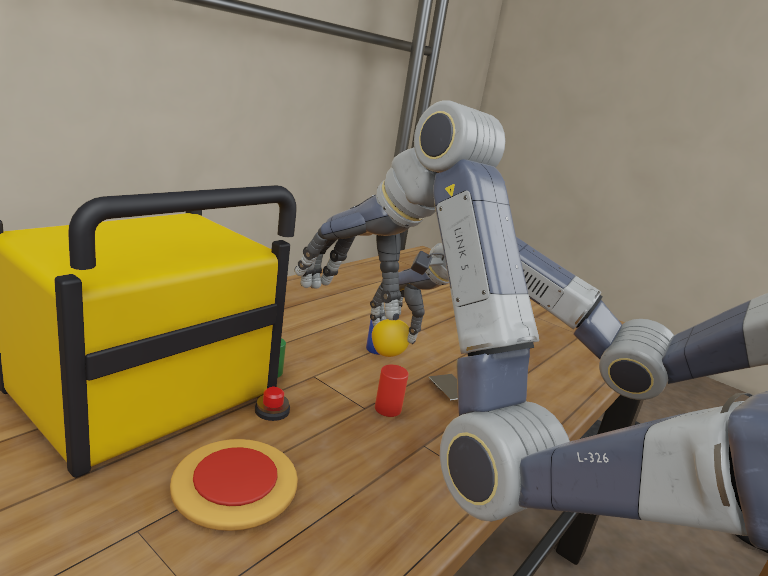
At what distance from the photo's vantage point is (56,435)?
31.05 inches

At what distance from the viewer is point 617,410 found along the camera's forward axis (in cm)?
163.4

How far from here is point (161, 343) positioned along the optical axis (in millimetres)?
796

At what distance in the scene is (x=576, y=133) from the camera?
11.730 feet

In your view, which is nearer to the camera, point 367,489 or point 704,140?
point 367,489

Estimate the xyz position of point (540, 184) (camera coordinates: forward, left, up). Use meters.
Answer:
(3.794, -1.078, 0.713)

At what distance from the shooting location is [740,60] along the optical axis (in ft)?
9.708

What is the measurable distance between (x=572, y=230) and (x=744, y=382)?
1.355m

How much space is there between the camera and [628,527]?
2.036 m

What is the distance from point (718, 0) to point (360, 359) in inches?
120.95

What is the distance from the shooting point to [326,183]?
3.034 meters

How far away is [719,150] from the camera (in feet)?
10.161

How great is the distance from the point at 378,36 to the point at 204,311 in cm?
227.0

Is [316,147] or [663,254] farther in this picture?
[663,254]

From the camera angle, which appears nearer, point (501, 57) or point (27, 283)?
point (27, 283)

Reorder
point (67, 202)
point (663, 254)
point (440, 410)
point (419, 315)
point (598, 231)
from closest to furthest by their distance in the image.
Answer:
point (419, 315)
point (440, 410)
point (67, 202)
point (663, 254)
point (598, 231)

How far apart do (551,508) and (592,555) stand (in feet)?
5.704

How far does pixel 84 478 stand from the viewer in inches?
30.57

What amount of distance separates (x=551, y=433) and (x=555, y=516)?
1.773m

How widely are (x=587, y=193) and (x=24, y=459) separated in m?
3.474

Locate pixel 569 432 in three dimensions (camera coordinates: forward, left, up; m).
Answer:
(1.075, -0.362, -0.282)

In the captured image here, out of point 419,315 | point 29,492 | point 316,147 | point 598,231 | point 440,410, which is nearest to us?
point 29,492

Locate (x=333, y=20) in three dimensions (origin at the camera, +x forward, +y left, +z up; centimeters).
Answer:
(267.9, 24.6, 130.1)
